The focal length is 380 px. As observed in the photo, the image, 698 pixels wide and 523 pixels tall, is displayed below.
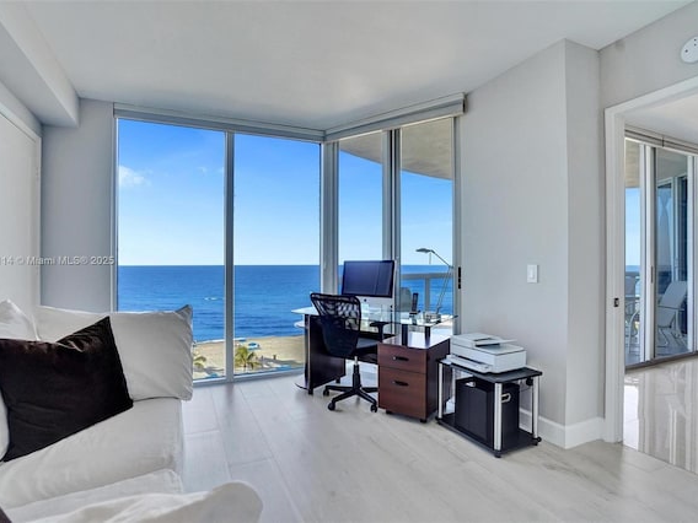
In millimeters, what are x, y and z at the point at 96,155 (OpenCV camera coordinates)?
(-2125, -894, 3206)

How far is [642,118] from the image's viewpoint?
3521 mm

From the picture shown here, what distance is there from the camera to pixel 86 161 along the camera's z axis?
3186 mm

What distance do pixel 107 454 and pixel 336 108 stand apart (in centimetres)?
308

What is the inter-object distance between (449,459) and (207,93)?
3.21 metres

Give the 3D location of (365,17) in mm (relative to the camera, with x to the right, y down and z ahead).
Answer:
(94, -1384, 2158)

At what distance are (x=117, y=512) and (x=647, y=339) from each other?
5018 millimetres

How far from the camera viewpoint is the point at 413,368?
2.78m

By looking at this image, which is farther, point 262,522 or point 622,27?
point 622,27

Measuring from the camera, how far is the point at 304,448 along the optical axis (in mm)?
2358

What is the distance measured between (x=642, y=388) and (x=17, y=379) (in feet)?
14.2

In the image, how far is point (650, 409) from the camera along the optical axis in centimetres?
293

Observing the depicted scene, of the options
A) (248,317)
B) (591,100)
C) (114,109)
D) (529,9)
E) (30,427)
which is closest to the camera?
(30,427)

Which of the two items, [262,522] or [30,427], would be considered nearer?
[30,427]

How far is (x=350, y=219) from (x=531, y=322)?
207 centimetres

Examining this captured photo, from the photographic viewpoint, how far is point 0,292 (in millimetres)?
2389

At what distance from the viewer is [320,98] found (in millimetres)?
3255

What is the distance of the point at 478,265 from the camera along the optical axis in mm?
3040

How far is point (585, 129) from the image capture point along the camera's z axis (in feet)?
8.01

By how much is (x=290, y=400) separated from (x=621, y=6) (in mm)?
3420

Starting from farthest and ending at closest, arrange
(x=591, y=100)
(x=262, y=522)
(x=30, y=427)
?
(x=591, y=100), (x=262, y=522), (x=30, y=427)

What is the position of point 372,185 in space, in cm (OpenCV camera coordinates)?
(25, -78, 390)

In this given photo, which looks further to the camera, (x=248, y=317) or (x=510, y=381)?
(x=248, y=317)
